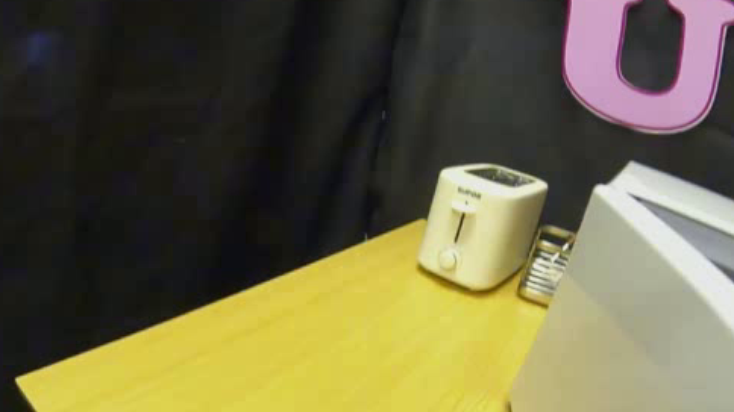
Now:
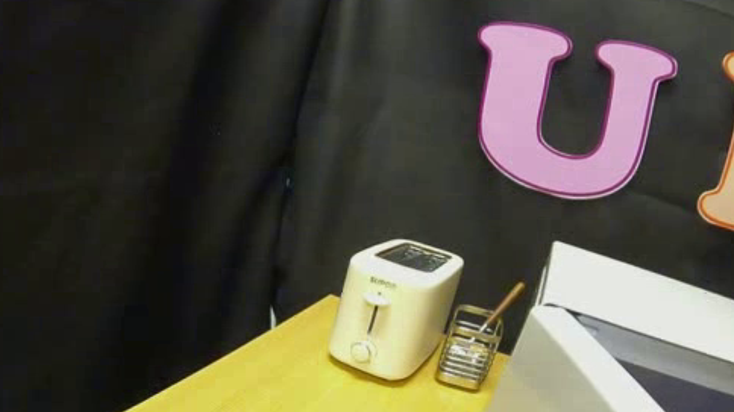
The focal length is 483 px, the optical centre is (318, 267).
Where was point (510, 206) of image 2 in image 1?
[592, 139]
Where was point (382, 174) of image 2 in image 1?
[472, 108]
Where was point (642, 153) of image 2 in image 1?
[715, 91]
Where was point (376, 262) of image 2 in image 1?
[464, 176]
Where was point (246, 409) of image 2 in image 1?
[336, 303]
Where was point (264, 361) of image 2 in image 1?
[355, 266]
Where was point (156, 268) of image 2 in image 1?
[260, 188]
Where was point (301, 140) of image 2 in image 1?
[396, 76]
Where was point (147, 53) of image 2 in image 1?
out of view
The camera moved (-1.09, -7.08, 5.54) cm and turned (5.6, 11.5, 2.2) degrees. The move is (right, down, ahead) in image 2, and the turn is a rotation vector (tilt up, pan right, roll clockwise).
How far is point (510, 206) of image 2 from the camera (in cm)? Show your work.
Match in image 1: (592, 139)
Lens distortion: too large to triangulate
Estimated depth: about 74.8 cm
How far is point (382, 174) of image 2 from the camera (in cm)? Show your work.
Match in image 1: (472, 108)
Lens distortion: too large to triangulate
Estimated depth: about 83.7 cm
